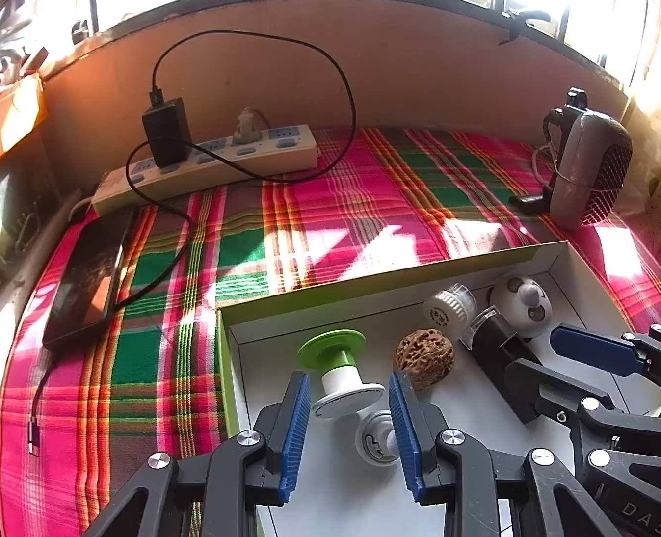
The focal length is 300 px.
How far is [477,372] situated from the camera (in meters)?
0.148

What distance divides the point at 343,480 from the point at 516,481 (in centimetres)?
8.5

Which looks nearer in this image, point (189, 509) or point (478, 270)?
point (189, 509)

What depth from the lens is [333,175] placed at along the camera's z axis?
0.968ft

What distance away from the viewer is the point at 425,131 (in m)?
0.399

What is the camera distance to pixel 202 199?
27.2 cm

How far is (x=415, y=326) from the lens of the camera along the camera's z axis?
0.169 metres

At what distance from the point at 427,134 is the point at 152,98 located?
35.3 cm

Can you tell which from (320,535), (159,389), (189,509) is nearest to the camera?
(189,509)

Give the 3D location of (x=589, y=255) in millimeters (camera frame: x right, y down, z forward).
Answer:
(263, -23, 226)

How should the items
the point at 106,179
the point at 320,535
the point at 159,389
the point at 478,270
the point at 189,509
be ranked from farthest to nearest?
the point at 106,179 → the point at 478,270 → the point at 159,389 → the point at 320,535 → the point at 189,509

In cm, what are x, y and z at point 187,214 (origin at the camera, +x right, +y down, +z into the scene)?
(-13.2, -5.2, 25.5)

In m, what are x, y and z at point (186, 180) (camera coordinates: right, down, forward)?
(-0.144, -0.091, 0.272)

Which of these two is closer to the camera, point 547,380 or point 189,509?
point 189,509

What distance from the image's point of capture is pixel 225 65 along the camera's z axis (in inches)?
11.99

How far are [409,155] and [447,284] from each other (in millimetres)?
219

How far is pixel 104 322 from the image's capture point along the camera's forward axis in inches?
6.37

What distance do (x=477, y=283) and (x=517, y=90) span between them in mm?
407

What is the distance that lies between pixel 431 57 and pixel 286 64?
0.193 meters

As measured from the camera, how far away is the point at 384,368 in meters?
0.151

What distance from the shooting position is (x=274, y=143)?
294mm

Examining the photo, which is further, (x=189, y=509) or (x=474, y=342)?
(x=474, y=342)

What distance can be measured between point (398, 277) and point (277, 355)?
77mm
